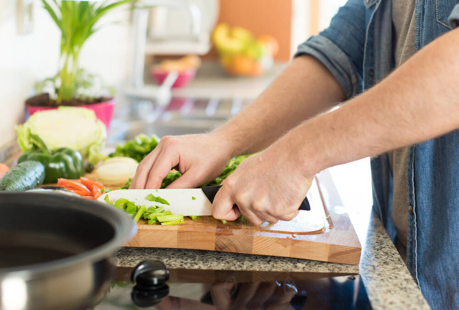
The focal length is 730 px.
**Question:** Tell me the width of the knife in the real world. Give it in centimeters. No need to be exact. Don't use digits.
**Answer:** three centimetres

**Question:** The green leafy vegetable seen at x=65, y=131 is how far from the camera? Give it in centimeters. No need to be exact. Don't use digits.
**Answer:** one hundred thirty-five centimetres

**Question:** Let me know the length of the green pepper seen at x=55, y=161. Give it in centimeters. No need to be exact. Don't use digits.
**Answer:** ten centimetres

**Question:** What's your best estimate of how long the knife is? Give it in centimeters. No need to be exact. Don't use digits.
**Answer:** thirty centimetres

